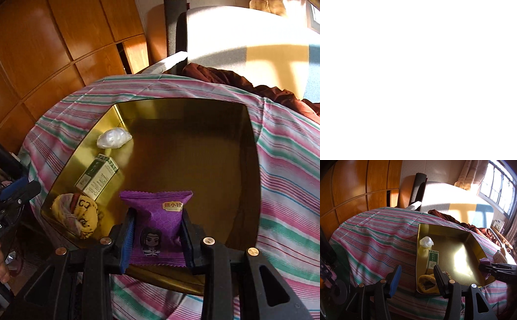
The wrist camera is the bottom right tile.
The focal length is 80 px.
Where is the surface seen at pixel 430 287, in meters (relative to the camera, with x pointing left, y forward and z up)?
(-0.025, 0.139, -0.100)

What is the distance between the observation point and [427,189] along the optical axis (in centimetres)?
88.1

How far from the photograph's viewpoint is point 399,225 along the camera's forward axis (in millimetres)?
389

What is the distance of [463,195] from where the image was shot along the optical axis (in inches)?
30.59

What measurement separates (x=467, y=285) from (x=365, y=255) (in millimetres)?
347

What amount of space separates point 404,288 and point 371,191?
93.0 cm

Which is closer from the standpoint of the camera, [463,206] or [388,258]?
[388,258]

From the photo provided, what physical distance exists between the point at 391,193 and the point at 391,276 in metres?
1.16

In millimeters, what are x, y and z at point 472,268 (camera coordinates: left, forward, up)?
(-207, 226, -104)

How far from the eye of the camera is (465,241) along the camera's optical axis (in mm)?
351

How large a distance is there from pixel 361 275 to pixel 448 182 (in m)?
1.40

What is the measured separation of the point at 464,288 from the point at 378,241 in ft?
1.02

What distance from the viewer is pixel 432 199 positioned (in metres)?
0.92

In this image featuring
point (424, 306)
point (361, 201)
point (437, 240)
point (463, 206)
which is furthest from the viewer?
point (463, 206)

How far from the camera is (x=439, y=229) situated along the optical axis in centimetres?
34.0

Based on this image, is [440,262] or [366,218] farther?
[366,218]

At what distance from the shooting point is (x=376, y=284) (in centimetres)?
6.2

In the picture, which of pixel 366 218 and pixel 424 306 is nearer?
pixel 424 306

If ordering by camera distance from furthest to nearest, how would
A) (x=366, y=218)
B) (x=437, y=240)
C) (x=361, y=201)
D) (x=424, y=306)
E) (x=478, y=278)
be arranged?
(x=361, y=201), (x=366, y=218), (x=437, y=240), (x=478, y=278), (x=424, y=306)

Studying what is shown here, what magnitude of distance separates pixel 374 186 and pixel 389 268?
0.91 metres

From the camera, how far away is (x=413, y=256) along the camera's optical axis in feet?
0.81

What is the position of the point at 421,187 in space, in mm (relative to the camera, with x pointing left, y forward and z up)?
(-50, 920, 763)

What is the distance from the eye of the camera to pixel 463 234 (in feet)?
1.14
